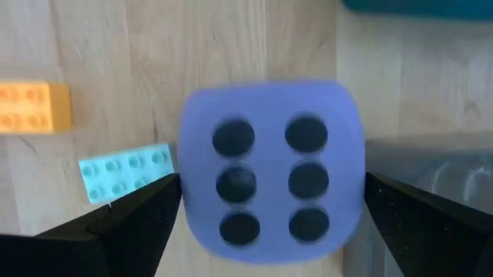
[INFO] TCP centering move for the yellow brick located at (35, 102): 142 millimetres to the left, 24 millimetres up
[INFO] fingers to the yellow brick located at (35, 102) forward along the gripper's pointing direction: 54 millimetres
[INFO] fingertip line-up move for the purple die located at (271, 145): 1 millimetre to the left, 20 millimetres up
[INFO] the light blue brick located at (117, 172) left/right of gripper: left
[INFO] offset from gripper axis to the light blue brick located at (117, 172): 99 millimetres to the left, 24 millimetres down
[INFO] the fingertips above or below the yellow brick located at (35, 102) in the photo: below
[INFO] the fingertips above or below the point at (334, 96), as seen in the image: below
